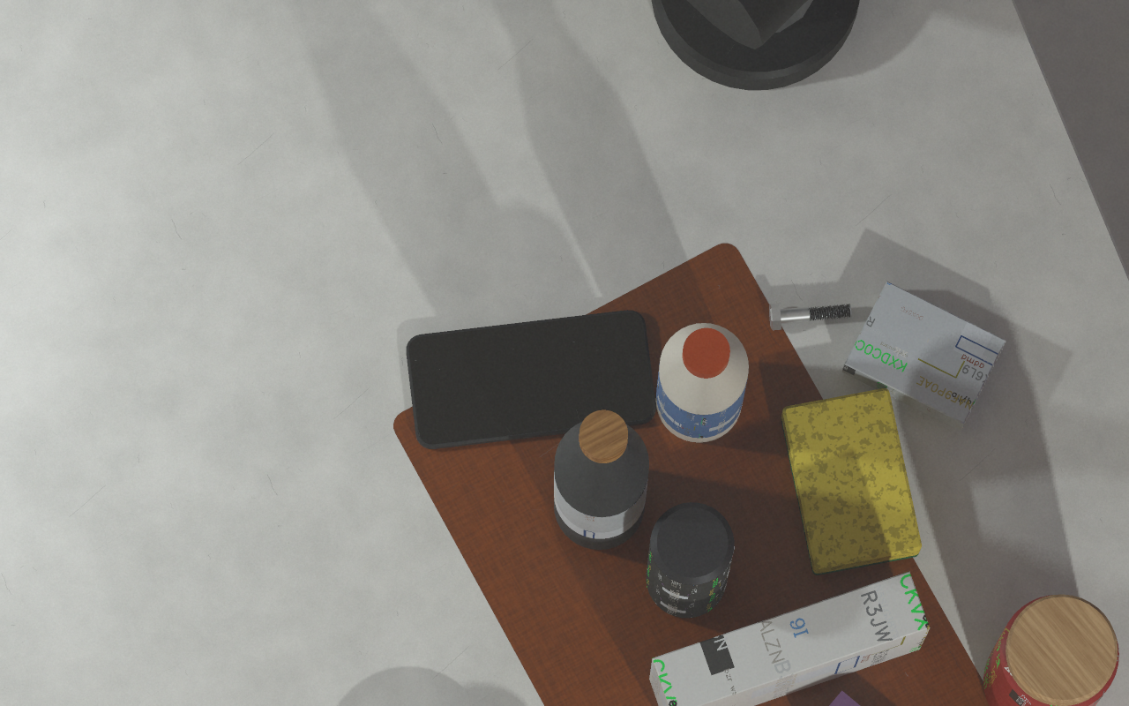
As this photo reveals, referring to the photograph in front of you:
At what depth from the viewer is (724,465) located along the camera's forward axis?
3207 millimetres

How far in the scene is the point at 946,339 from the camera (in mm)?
3200

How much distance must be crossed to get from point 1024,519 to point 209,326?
0.555 meters

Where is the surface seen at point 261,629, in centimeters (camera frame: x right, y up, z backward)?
(-19.9, -18.1, -318.1)

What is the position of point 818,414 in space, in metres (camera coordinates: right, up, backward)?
(0.167, -0.040, -3.187)

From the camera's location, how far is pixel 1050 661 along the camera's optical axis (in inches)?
119.44

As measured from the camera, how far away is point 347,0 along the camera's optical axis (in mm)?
3276

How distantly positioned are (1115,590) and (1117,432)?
0.106 m

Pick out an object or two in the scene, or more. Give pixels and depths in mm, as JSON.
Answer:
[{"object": "jar", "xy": [1052, 655], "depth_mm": 3035}, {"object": "sponge", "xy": [850, 481], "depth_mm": 3177}]

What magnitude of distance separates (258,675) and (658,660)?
0.898 feet

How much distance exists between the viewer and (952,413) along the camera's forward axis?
3.189 m

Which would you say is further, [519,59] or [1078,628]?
[519,59]

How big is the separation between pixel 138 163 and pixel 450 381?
259 mm

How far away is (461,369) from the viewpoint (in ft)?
10.536

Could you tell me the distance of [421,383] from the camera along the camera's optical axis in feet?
10.529

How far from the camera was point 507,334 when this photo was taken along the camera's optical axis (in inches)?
126.64
